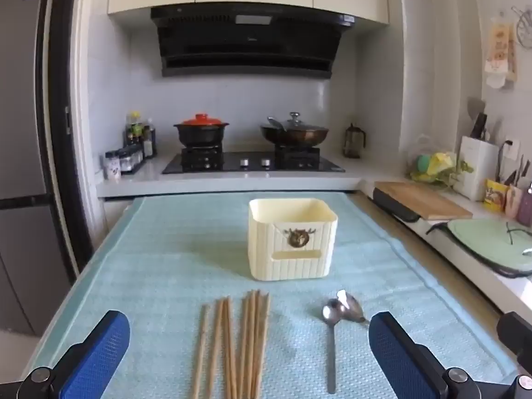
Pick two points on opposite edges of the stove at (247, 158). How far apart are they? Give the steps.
Real span ≈ 70.9 cm
Edge pixels: (171, 160), (324, 158)
Span in the image = √((324 − 171)² + (160 − 158)²) = 153 px
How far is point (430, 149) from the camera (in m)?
1.000
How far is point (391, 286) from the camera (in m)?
0.523
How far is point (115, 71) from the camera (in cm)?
106.0
